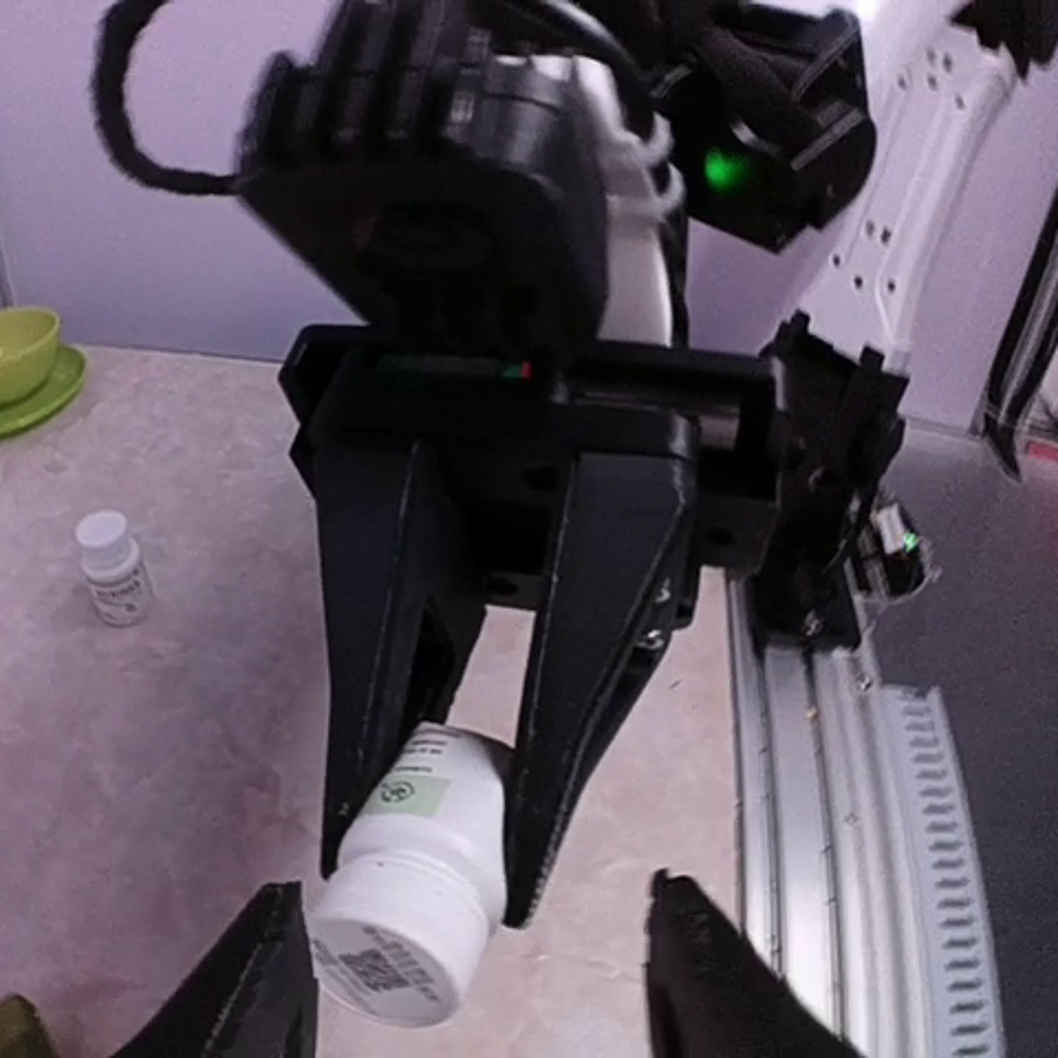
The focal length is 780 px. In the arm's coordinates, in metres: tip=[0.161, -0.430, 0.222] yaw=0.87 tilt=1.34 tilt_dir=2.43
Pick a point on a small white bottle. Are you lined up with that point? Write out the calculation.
Small white bottle: at (120, 585)
Spot straight below the gripper: (476, 926)
Gap right in the image ≈ -0.178 m
Gap up in the image ≈ 0.240 m
Image right, in the arm's axes = (cos(yaw), sin(yaw)) = (cos(0.87), sin(0.87)) = (0.645, 0.764)
Image up, in the arm's axes = (-sin(yaw), cos(yaw)) = (-0.764, 0.645)
Move = gap right · image right + gap up · image up = -0.178 · (0.645, 0.764) + 0.240 · (-0.764, 0.645) = (-0.298, 0.019) m
Goal = tip + move = (0.161, -0.430) + (-0.298, 0.019) = (-0.137, -0.411) m
Length of the move = √((-0.298)² + 0.019²) = 0.299 m
Lined up (within 0.02 m)? 0.299 ≥ 0.02, so no
